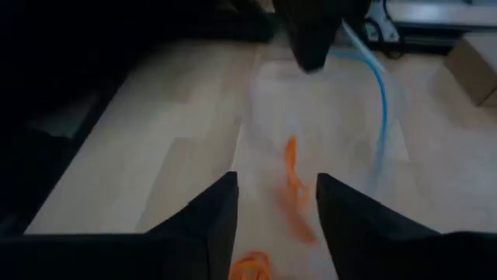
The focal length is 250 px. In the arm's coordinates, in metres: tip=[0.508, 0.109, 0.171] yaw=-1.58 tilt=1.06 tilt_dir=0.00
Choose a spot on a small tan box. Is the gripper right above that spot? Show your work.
Small tan box: at (471, 58)
Going straight down, the gripper lands at: (267, 273)
Offset right in the image ~ 0.309 m
Offset up in the image ~ 0.271 m
Image right, in the arm's axes = (cos(yaw), sin(yaw)) = (cos(-1.58), sin(-1.58)) = (-0.009, -1.000)
Image up, in the arm's axes = (-sin(yaw), cos(yaw)) = (1.000, -0.009)
Move = offset right * image right + offset up * image up = 0.309 * (-0.009, -1.000) + 0.271 * (1.000, -0.009) = (0.268, -0.311) m
New position = tip + move = (0.508, 0.109) + (0.268, -0.311) = (0.776, -0.202) m
Length of the move = sqrt(0.268**2 + (-0.311)**2) = 0.411 m
Lined up (within 0.02 m)? 0.411 >= 0.02, so no
